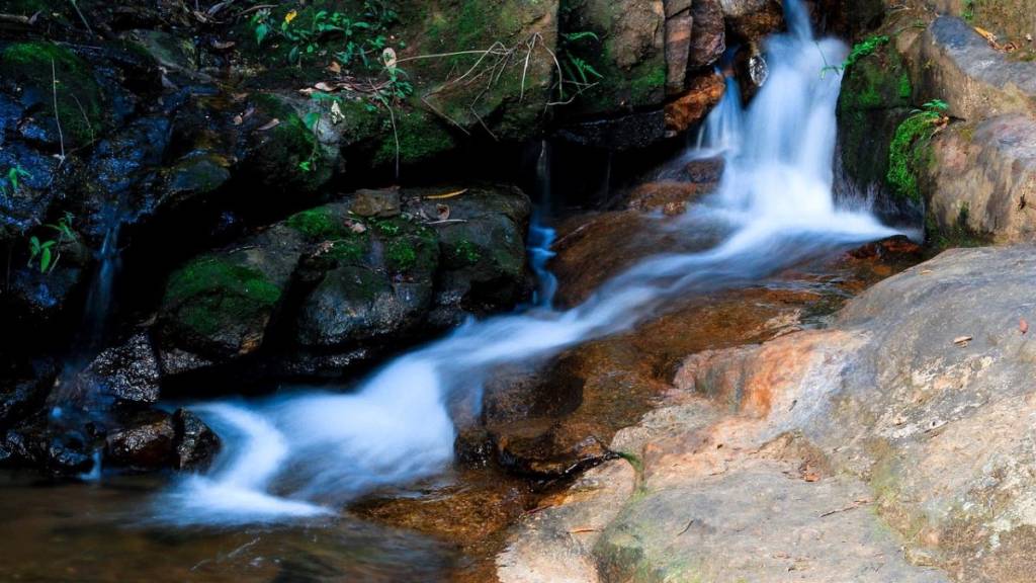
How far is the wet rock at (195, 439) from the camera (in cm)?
577.3
